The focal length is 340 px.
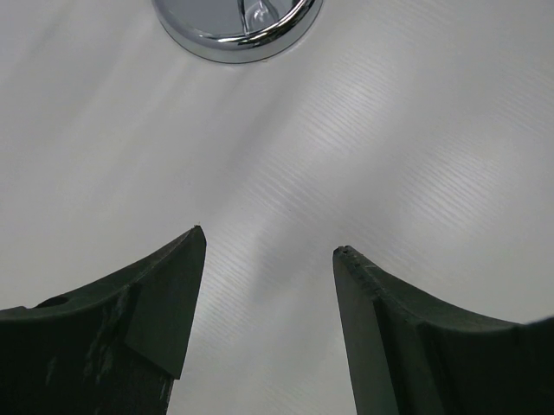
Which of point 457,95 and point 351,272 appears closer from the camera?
point 351,272

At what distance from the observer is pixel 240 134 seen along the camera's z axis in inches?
10.71

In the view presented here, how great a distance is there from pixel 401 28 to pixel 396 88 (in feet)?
0.168

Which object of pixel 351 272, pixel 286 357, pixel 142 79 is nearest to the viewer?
pixel 351 272

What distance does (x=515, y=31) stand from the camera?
0.269 meters

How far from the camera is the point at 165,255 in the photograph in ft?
0.381

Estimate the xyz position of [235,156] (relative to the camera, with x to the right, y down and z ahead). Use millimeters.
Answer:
(-35, -44, 271)

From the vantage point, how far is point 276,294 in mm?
259

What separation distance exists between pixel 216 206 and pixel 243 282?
6.3 cm

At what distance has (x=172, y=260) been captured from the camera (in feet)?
0.382

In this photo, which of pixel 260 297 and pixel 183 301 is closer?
pixel 183 301

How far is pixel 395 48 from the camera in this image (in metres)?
0.273

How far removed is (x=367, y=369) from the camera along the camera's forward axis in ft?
0.320

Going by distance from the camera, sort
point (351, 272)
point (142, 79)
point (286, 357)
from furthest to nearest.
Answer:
point (142, 79) → point (286, 357) → point (351, 272)

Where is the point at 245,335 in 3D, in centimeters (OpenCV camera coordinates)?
(-2.6, 9.5, 25.7)

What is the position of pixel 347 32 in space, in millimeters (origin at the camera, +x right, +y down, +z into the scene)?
(56, -147, 276)

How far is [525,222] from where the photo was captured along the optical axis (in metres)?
0.256

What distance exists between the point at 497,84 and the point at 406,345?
0.277 metres

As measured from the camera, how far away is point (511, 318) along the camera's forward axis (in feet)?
0.819

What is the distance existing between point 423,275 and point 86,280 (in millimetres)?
263

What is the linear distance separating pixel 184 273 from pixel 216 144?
166 millimetres

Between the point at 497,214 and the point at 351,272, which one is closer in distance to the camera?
the point at 351,272

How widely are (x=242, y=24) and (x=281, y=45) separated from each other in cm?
3.4
